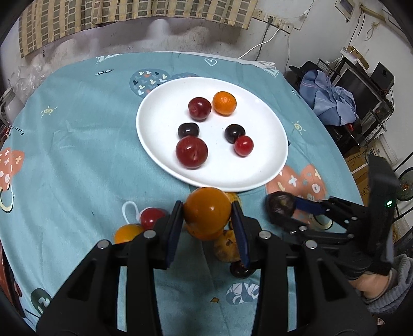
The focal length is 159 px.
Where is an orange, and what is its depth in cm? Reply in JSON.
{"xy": [207, 211], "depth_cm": 10.4}
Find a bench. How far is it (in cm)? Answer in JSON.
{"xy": [77, 155], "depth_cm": 18.7}
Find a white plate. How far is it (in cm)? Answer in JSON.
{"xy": [273, 129], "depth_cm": 28.1}
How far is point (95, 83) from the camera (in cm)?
27.4
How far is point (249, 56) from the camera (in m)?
0.879
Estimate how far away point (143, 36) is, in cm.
64.8
